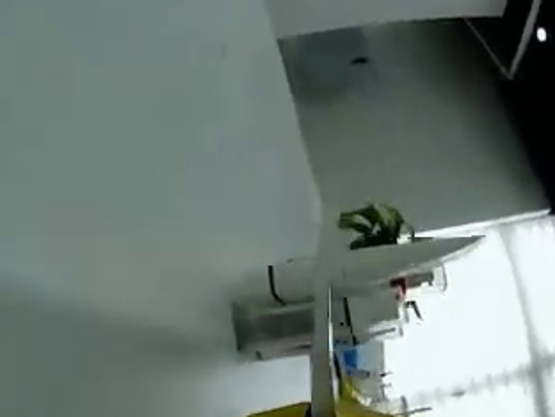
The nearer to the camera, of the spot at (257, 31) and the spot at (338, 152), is the spot at (257, 31).
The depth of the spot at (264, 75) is 67 cm.
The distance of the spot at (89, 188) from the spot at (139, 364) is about 7 cm.
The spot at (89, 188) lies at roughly 13 cm from the camera.
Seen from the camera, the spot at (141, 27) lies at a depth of 19 cm.
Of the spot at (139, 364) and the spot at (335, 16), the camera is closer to the spot at (139, 364).
